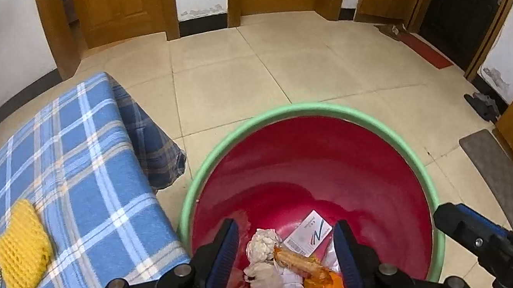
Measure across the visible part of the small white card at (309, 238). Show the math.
Real size ≈ 5.0 cm
Edge pixels: (297, 226), (318, 246)
Size in pixels = sqrt((318 - 297)^2 + (246 - 226)^2) = 29 px
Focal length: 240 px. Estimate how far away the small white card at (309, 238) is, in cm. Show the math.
Distance = focal length * real size / size in pixels = 240 * 5.0 / 29 = 41.4 cm
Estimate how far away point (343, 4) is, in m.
1.725
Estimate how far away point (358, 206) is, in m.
0.347
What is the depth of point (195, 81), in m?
1.110
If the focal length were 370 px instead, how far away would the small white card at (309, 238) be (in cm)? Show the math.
Distance = focal length * real size / size in pixels = 370 * 5.0 / 29 = 63.8 cm
